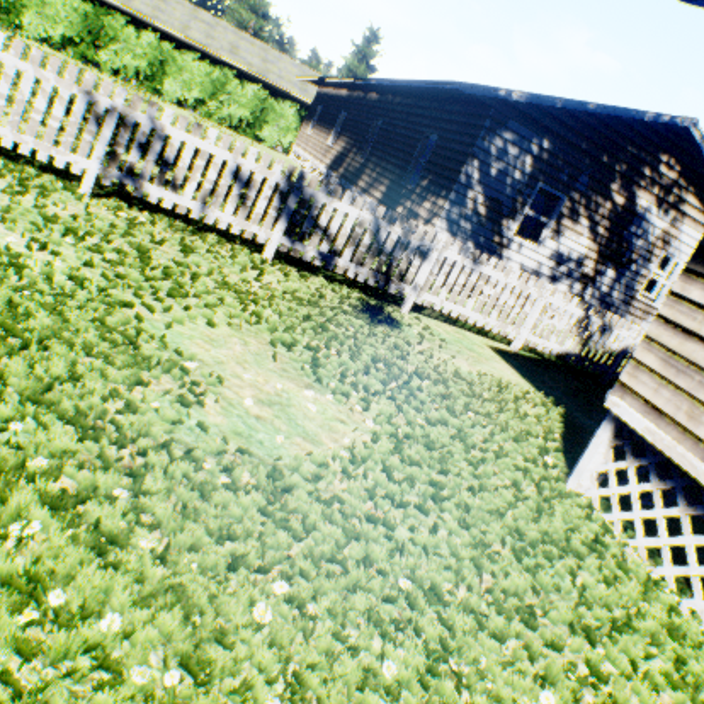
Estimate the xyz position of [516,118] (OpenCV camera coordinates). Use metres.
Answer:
(3.90, -5.55, 12.00)

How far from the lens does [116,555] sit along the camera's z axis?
2.56 m

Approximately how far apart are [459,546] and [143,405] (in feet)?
7.26

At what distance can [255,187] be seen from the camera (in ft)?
25.0

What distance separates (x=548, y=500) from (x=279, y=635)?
3.07 metres

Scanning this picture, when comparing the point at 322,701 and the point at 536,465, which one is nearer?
the point at 322,701

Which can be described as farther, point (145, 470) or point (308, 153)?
point (308, 153)

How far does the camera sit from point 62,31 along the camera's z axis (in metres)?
26.4

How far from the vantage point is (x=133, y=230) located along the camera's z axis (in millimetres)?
6726

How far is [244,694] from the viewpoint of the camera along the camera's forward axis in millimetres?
2212

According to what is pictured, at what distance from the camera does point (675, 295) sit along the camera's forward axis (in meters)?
4.64

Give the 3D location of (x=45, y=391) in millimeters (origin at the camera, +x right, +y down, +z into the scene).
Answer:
(-1703, 197, 3290)

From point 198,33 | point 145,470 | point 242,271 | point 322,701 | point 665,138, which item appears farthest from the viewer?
point 198,33

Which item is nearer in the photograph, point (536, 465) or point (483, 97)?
point (536, 465)

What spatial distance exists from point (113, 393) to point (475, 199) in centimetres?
1095

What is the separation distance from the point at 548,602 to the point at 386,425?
5.92 feet

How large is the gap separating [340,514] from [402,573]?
48 centimetres

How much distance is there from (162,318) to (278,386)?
4.02ft

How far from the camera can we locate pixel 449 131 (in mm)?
13382

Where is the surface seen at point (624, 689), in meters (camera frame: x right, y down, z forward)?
(1.53, 1.86, 3.16)

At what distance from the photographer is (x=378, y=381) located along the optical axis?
5.45m

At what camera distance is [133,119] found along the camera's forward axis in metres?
6.89

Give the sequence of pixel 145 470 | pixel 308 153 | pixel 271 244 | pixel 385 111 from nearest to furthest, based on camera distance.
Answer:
pixel 145 470
pixel 271 244
pixel 385 111
pixel 308 153
